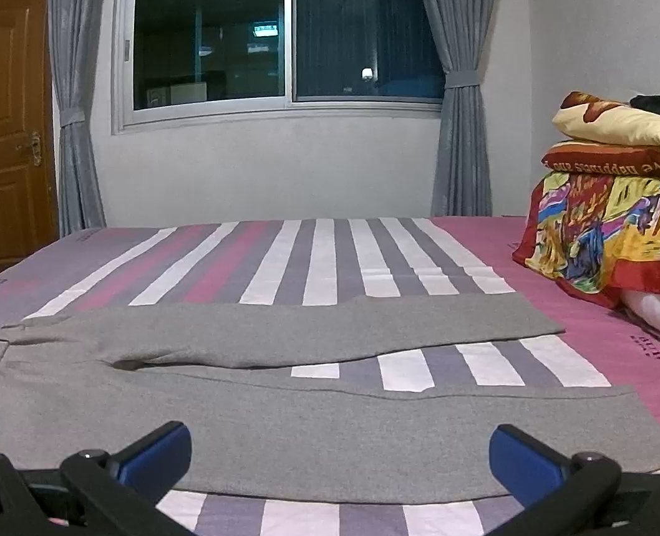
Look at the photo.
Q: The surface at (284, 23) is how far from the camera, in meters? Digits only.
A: 2.006
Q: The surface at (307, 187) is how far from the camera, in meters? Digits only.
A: 2.135
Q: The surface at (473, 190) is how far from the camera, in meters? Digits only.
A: 2.097
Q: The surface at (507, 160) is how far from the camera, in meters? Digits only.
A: 2.134
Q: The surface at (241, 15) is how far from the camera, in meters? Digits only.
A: 1.992
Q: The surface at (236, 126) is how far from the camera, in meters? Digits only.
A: 2.057
